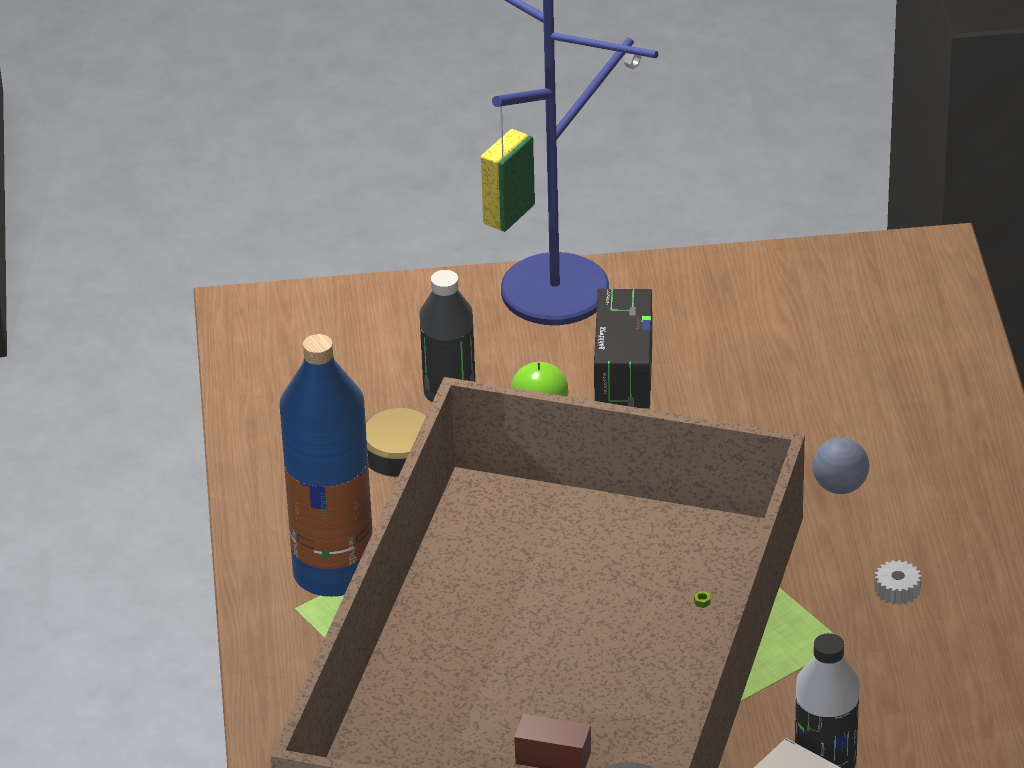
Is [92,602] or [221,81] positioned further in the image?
[221,81]

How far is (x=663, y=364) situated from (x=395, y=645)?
0.54 meters

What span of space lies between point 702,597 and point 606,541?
137 mm

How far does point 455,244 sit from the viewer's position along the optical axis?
6.28 metres

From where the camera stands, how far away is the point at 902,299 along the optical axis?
477.0 centimetres

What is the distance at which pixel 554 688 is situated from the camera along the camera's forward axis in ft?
14.05

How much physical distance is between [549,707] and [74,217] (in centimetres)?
228.6

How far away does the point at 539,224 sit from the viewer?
20.707 feet

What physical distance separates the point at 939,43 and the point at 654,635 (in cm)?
134.4

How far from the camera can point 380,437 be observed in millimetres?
4550

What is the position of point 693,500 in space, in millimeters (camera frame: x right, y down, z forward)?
(197, 126, 4492)

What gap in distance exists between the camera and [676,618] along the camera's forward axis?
14.308 ft

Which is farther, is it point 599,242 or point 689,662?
point 599,242

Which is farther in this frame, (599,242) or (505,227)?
(599,242)

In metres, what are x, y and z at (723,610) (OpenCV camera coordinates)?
(0.223, 0.239, 4.369)

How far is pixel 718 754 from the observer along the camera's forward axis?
4182mm

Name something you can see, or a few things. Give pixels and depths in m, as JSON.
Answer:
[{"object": "bottle", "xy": [325, 471], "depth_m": 4.291}, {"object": "block", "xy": [552, 743], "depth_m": 4.168}]

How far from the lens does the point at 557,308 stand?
4.75m
